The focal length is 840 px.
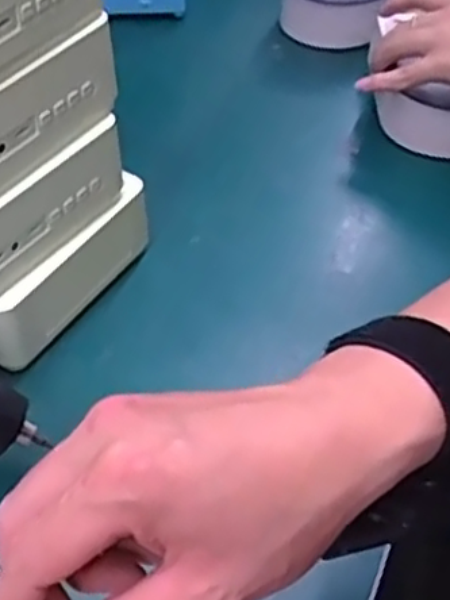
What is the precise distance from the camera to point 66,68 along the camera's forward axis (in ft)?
1.436

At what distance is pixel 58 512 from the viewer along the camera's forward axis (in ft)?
0.844

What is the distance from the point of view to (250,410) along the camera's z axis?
0.279 m

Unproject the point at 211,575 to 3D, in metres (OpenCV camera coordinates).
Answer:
(-0.004, 0.086, 0.261)

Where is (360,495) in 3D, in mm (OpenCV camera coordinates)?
(43, 64, 276)

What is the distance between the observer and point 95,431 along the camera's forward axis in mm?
272

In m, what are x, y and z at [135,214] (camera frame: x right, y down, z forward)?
(-0.057, -0.055, 0.533)

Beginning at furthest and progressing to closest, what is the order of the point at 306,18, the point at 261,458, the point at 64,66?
the point at 306,18, the point at 64,66, the point at 261,458

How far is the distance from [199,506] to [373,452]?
0.206 feet

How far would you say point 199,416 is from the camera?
0.272 meters

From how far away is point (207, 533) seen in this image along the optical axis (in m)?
0.258

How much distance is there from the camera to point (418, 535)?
1167 mm

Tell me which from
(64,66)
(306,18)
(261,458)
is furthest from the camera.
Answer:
(306,18)

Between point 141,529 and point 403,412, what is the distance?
97 millimetres

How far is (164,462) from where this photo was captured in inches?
10.07

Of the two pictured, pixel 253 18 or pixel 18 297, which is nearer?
pixel 18 297

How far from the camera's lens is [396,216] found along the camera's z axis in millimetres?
630

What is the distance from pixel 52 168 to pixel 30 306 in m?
0.080

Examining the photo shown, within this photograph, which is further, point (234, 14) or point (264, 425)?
point (234, 14)

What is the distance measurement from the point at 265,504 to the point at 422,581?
99.9cm

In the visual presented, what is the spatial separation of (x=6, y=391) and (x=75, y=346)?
0.107m

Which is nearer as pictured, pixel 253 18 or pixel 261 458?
pixel 261 458

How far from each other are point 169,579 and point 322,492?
2.20 inches
